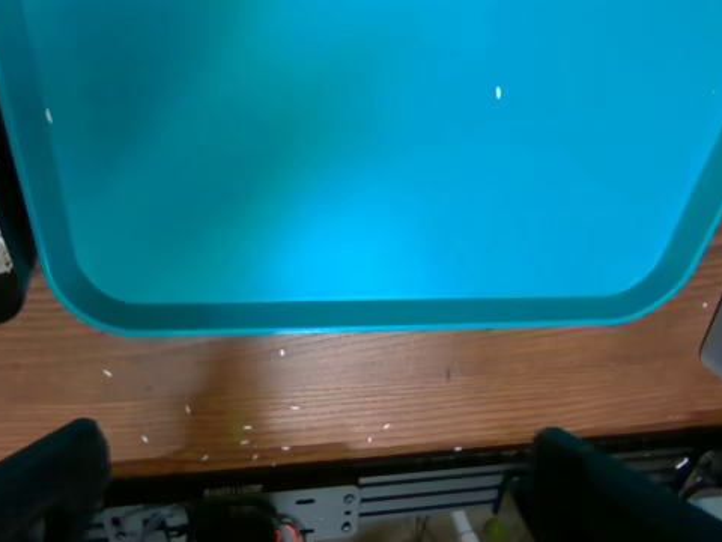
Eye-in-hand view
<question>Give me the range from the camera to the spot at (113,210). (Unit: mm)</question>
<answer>261 millimeters</answer>
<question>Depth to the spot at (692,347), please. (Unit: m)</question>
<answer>0.413 meters</answer>
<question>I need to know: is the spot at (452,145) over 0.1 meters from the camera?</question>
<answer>Yes</answer>
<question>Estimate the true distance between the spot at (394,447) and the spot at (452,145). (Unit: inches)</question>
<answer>10.0 inches</answer>
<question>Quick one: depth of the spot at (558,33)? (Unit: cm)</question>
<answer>26.2 centimeters</answer>
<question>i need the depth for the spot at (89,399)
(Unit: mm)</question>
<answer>326 millimeters</answer>
